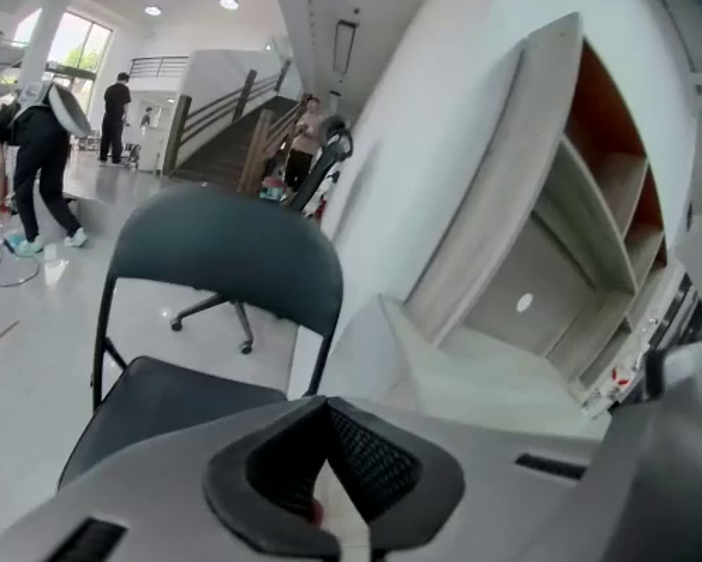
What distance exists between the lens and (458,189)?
339mm

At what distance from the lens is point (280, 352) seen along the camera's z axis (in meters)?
1.07

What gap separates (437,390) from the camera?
0.691ft

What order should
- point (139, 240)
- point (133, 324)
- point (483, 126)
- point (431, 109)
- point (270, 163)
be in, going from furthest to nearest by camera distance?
point (270, 163)
point (133, 324)
point (431, 109)
point (483, 126)
point (139, 240)

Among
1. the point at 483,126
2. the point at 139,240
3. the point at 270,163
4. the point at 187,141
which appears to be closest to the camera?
the point at 139,240

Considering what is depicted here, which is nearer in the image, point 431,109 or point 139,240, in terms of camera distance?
point 139,240

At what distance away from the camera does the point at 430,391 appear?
20.4 centimetres

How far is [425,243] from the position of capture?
14.83 inches

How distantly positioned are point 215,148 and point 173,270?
424.9 cm

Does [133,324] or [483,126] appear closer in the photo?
[483,126]

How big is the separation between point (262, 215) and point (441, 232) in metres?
0.31

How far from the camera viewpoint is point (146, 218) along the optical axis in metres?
0.26

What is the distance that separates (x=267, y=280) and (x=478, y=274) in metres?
0.32

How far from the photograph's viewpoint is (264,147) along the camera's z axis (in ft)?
9.05

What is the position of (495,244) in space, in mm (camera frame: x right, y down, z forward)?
(196, -50, 265)

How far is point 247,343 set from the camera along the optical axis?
37.77 inches

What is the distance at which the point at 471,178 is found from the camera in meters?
0.33

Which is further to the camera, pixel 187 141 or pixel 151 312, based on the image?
pixel 187 141

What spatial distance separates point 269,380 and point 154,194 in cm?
88.2

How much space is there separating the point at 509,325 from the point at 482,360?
251mm

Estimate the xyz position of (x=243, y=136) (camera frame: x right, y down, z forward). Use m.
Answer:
(-2.055, -2.960, 3.511)

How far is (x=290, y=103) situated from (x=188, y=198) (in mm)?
6210

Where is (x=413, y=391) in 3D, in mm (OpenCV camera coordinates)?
(68, 117, 208)
